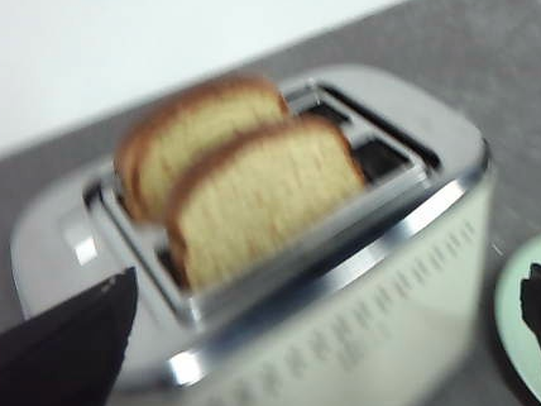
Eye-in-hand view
If you measured from the camera, would the toaster at [336, 334] or the spot at pixel [373, 372] be closer?
Answer: The toaster at [336, 334]
Is the spot at pixel [5, 181] less than 30cm from the camera?
Answer: No
what is distance of the spot at pixel [291, 28] to the camera
Answer: Approx. 79.6cm
From where this photo was taken, how far away is the spot at pixel [537, 306]?
Answer: Approx. 12.3cm
